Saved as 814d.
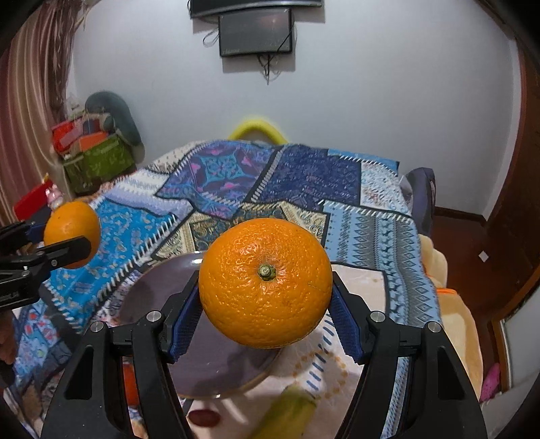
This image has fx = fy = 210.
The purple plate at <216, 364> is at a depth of 6.4 inches.
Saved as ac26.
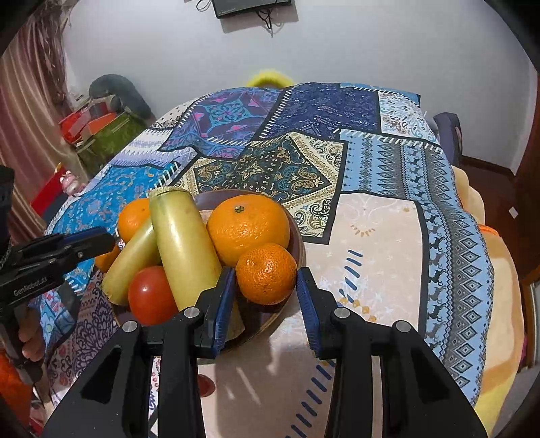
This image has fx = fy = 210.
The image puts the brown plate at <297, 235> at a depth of 6.8 inches.
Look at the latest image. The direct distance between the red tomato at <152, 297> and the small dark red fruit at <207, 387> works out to 2.9 inches.
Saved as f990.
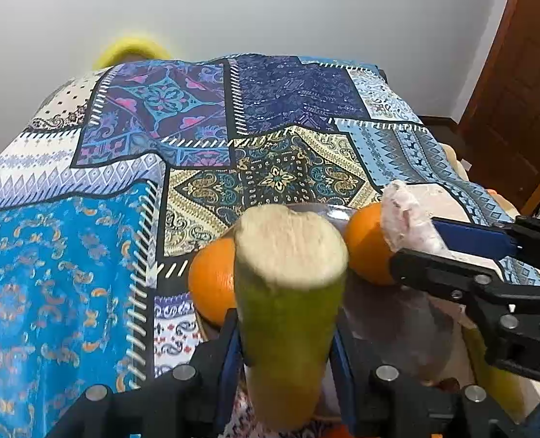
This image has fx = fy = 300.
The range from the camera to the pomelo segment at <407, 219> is 5.2 inches.
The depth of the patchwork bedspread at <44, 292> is 6.6 inches.
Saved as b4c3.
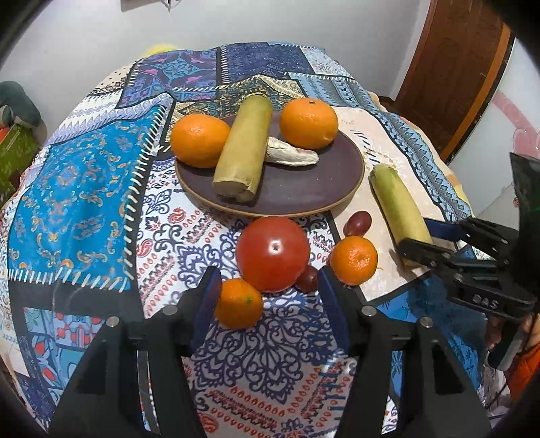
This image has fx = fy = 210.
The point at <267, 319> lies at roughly 5.2 inches from the camera.
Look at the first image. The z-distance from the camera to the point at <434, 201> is 38.6 inches.
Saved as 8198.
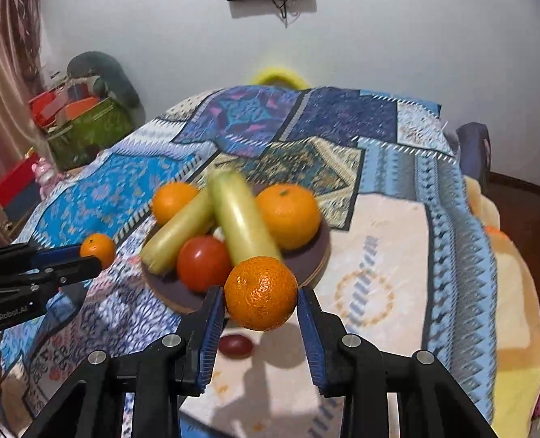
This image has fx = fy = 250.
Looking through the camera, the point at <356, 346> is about 2.7 inches away.
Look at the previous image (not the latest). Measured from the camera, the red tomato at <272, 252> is 4.5 inches away.
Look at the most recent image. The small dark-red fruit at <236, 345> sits 6.5 inches from the camera.
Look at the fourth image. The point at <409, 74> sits 51.4 inches from the camera.
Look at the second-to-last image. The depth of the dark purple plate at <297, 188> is 7.3 inches.
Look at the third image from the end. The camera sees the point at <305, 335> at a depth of 3.0 inches.
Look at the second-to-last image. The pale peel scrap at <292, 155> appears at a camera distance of 7.5 inches.
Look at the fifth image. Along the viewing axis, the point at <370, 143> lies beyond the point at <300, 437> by 10.0 inches.
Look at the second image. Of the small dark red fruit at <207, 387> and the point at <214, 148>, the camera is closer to the small dark red fruit at <207, 387>.
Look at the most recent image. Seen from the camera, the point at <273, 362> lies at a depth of 6.6 inches.
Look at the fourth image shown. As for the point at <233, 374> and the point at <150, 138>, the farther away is the point at <150, 138>.
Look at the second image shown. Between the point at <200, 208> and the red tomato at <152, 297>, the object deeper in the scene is the point at <200, 208>.
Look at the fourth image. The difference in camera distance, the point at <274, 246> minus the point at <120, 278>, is -0.8 inches.
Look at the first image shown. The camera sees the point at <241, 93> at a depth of 40.7 inches.
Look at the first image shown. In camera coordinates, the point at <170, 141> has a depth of 50.5 inches.
